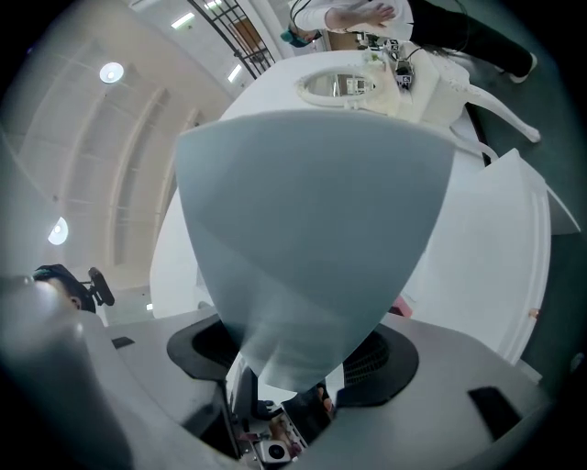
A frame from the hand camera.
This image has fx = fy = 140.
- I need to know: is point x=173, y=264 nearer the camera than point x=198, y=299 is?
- No.
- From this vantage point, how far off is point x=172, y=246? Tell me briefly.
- Approximately 4.7ft.
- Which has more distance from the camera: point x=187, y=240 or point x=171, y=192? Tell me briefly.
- Point x=171, y=192 is farther.
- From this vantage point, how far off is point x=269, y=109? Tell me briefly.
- About 3.3ft.
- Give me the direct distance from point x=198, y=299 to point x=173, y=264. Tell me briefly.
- Roughly 3.5ft in a straight line.
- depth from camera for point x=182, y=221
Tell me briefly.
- About 4.5ft.
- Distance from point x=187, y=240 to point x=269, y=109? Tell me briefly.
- They're about 5.1ft apart.
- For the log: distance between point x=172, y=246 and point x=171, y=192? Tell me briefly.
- Just about 11.4ft.
